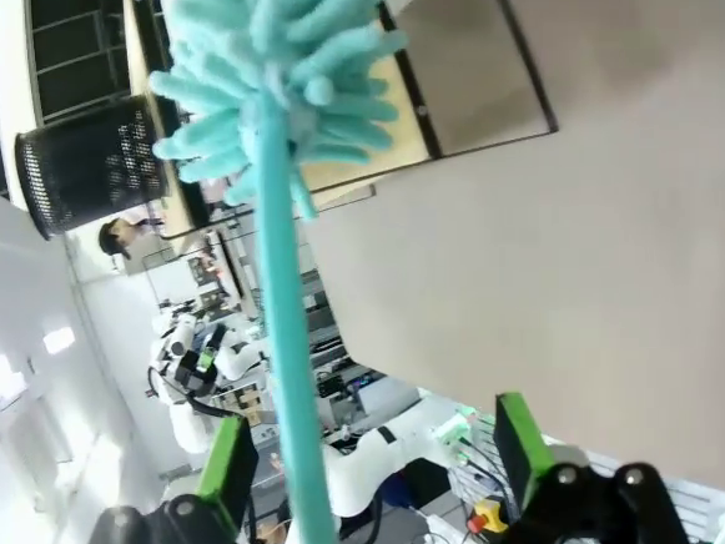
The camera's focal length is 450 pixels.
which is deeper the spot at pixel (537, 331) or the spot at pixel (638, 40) the spot at pixel (537, 331)
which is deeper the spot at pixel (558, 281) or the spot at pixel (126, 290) the spot at pixel (126, 290)
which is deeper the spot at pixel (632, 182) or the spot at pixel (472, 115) the spot at pixel (472, 115)
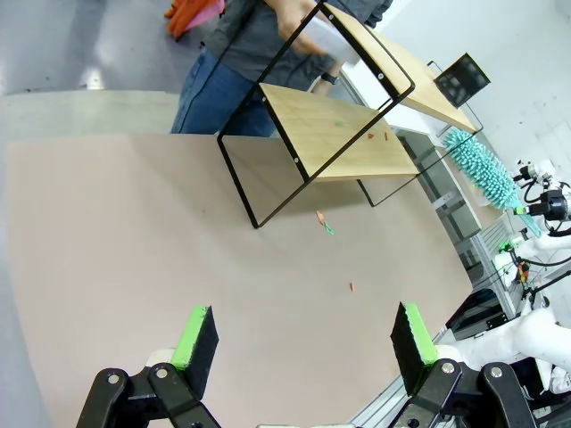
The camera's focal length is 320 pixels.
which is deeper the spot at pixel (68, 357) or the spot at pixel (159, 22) the spot at pixel (159, 22)
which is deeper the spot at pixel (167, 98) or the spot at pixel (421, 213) the spot at pixel (167, 98)
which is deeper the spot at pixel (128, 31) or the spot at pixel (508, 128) the spot at pixel (508, 128)
